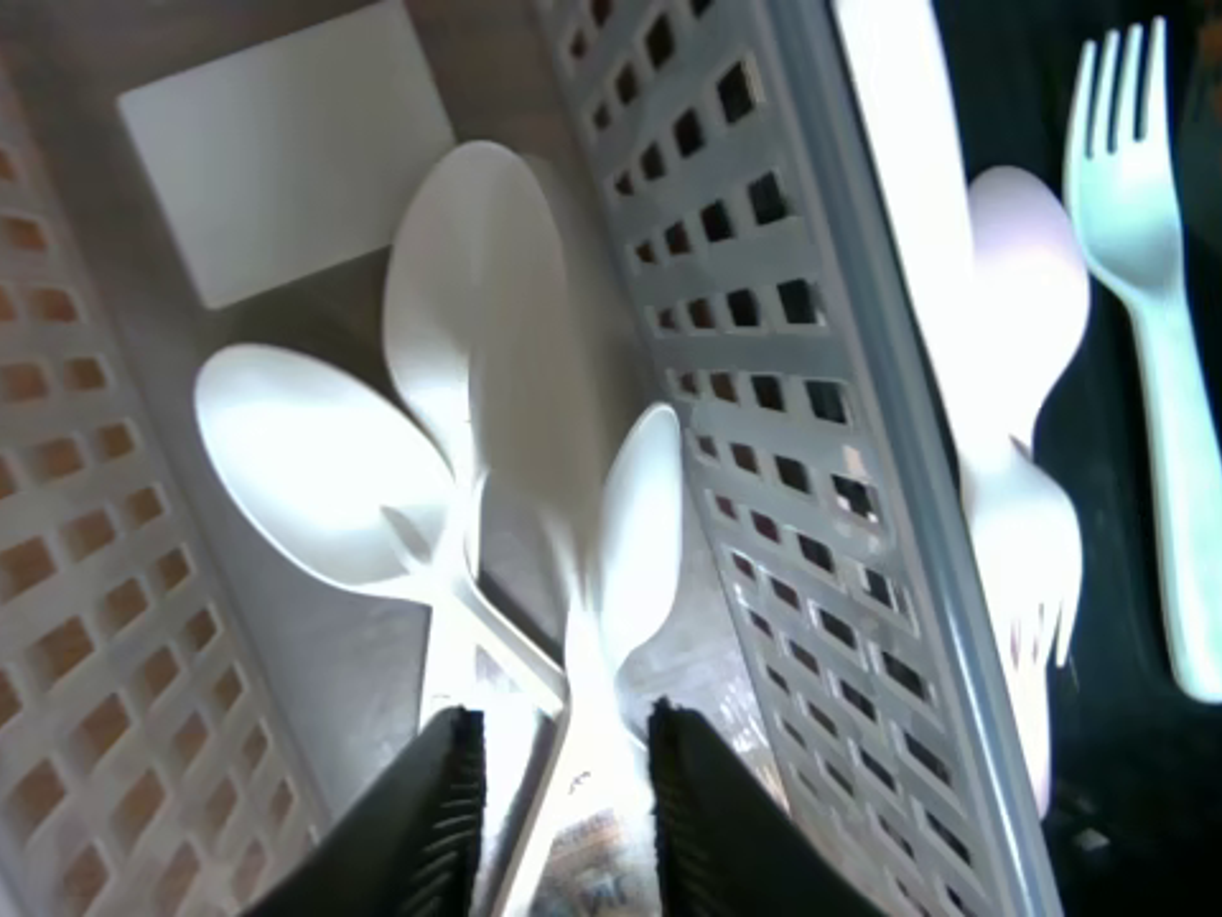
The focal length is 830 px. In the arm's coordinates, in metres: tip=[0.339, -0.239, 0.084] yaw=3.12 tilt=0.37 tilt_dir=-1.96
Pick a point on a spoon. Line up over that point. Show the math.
Spoon: pixel (329, 467)
Where the gripper would land: (498, 564)
Error right in the image ≈ -0.036 m
Error up in the image ≈ 0.023 m
Image right, in the arm's axes = (cos(yaw), sin(yaw)) = (cos(3.12), sin(3.12)) = (-1.000, 0.022)
Image up, in the arm's axes = (-sin(yaw), cos(yaw)) = (-0.022, -1.000)
Move = error right × image right + error up × image up = -0.036 × (-1.000, 0.022) + 0.023 × (-0.022, -1.000) = (0.035, -0.024) m
Target = tip + move = (0.339, -0.239) + (0.035, -0.024) = (0.374, -0.263) m
Length of the move = √(0.035² + (-0.024)²) = 0.042 m
Lined up before moving (within 0.02 m)? 0.042 ≥ 0.02, so no
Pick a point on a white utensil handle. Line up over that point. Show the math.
White utensil handle: pixel (1210, 622)
Where the gripper would land: (498, 564)
Error right in the image ≈ 0.167 m
Error up in the image ≈ -0.014 m
Image right, in the arm's axes = (cos(yaw), sin(yaw)) = (cos(3.12), sin(3.12)) = (-1.000, 0.022)
Image up, in the arm's axes = (-sin(yaw), cos(yaw)) = (-0.022, -1.000)
Move = error right × image right + error up × image up = 0.167 × (-1.000, 0.022) + (-0.014) × (-0.022, -1.000) = (-0.167, 0.018) m
Target = tip + move = (0.339, -0.239) + (-0.167, 0.018) = (0.172, -0.221) m
Length of the move = √((-0.167)² + 0.018²) = 0.168 m
Lined up before moving (within 0.02 m)? 0.168 ≥ 0.02, so no
